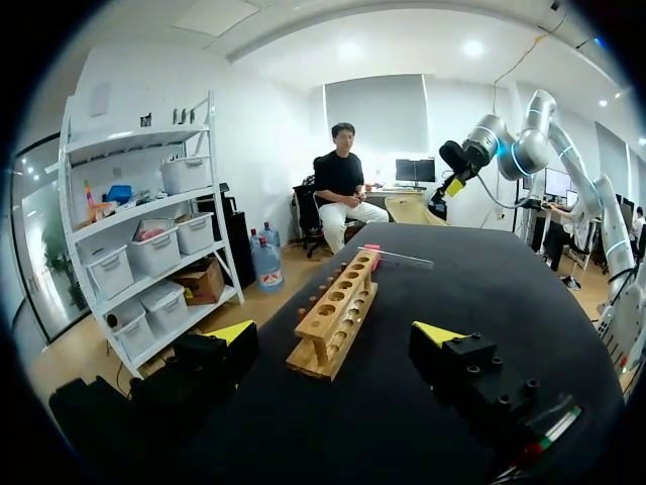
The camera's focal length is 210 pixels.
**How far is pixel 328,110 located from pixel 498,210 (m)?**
~2.84 metres

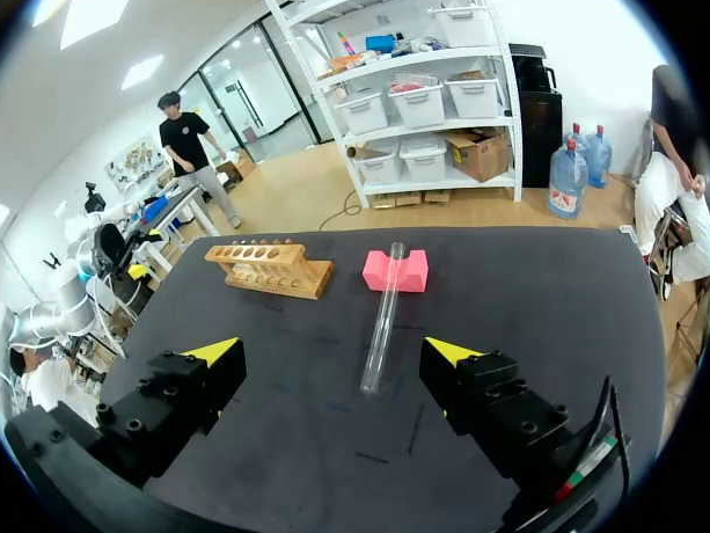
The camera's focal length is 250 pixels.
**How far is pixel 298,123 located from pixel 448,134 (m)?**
~3.51 metres

